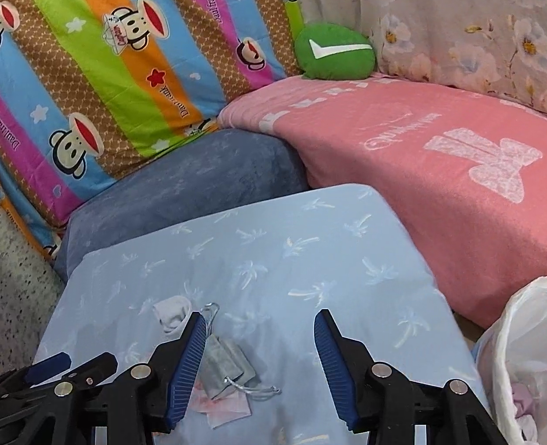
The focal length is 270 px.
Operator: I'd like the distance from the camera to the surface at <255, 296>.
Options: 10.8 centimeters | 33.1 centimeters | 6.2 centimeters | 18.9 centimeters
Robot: 33.1 centimeters
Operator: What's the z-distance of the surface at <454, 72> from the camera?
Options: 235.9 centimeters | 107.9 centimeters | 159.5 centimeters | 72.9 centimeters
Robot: 72.9 centimeters
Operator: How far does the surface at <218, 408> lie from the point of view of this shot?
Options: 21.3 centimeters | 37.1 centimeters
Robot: 21.3 centimeters
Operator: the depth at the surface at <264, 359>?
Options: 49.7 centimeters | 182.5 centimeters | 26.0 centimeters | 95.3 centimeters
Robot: 26.0 centimeters
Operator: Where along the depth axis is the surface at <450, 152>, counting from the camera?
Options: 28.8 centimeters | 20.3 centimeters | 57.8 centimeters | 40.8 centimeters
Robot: 40.8 centimeters
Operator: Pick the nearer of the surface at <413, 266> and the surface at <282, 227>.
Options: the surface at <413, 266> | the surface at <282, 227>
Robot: the surface at <413, 266>
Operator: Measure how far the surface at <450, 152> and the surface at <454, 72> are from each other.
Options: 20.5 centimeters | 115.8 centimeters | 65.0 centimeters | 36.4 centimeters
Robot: 65.0 centimeters
